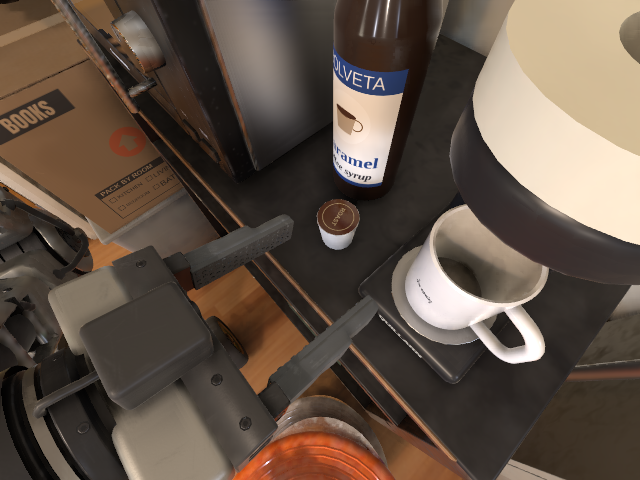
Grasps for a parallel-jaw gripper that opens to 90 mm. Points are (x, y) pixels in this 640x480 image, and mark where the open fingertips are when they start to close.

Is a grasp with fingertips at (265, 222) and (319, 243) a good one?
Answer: No

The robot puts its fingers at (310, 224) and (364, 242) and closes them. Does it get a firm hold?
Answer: Yes

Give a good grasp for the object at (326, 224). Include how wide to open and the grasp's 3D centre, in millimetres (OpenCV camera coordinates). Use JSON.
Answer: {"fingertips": [[308, 230], [367, 232]], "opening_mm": 67, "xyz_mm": [20, -10, 338]}

